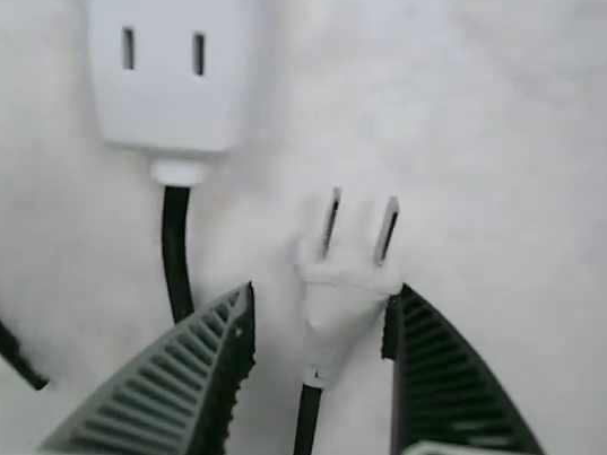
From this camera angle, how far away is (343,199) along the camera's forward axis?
0.403 ft

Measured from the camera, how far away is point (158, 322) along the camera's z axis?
0.452 ft

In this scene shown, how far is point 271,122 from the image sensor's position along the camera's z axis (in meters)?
0.114

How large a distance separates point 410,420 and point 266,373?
6.4cm

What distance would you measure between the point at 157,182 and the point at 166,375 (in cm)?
4.5

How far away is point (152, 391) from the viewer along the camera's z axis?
3.73 inches

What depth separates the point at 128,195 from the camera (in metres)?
0.121

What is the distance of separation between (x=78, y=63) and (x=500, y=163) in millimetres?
96

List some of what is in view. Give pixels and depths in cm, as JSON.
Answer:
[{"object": "white two-prong plug", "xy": [347, 267], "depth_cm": 12.6}, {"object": "white outlet socket", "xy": [173, 41], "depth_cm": 10.2}]

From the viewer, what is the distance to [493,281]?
132 mm

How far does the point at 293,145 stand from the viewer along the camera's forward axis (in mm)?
117

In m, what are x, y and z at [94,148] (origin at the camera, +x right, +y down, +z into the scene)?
(-0.048, -0.018, 0.115)

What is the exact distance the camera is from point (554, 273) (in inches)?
5.17

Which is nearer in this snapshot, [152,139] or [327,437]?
[152,139]

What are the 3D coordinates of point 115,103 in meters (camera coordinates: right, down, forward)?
(-0.040, -0.027, 0.107)

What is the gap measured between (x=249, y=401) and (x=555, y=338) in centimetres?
8.5

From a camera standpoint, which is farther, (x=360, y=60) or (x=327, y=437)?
(x=327, y=437)
